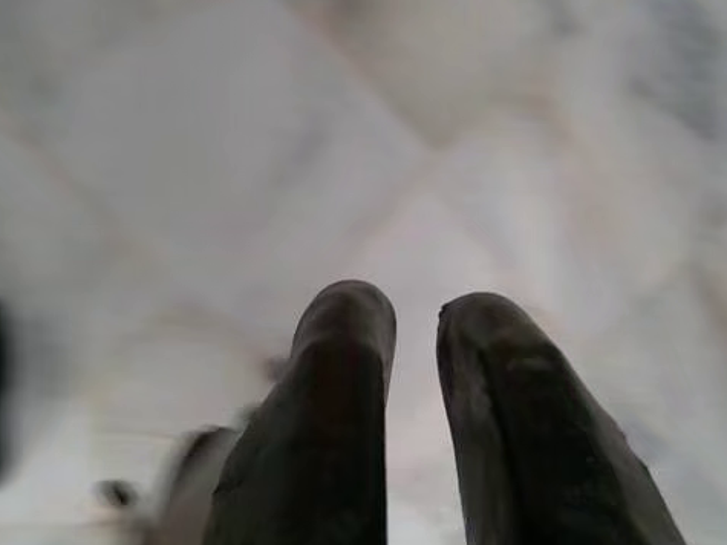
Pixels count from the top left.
Ranking point (521, 323) and point (694, 52) by distance from the camera, which comes out farther? point (694, 52)
Quick one: depth of point (490, 262)? 63.5 centimeters
Guess how far point (628, 35) is from the lens. 70.2 centimeters
Taking depth into account, what's the distance between point (651, 132) and point (628, 35)? 11.4 centimeters
Determine whether point (651, 132) is positioned at a distance of less than 100 centimeters from the camera. (yes/no) yes
